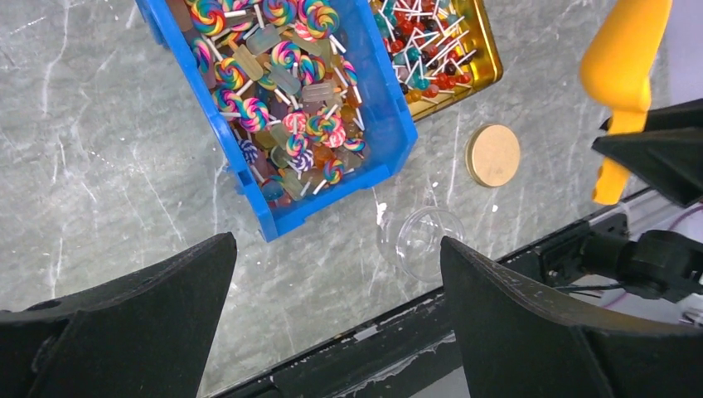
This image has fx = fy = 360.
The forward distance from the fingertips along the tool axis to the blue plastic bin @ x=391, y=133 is 17.3 cm.
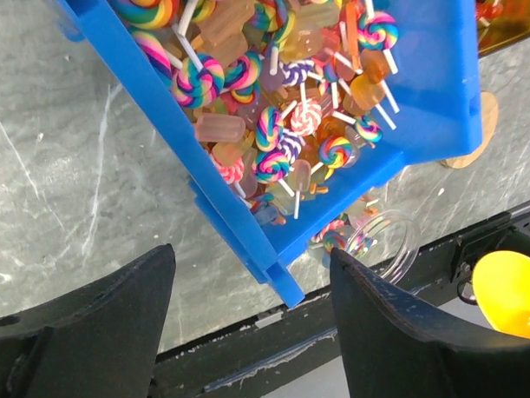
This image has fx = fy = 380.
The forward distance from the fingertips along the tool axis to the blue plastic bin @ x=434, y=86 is 10.7 cm.
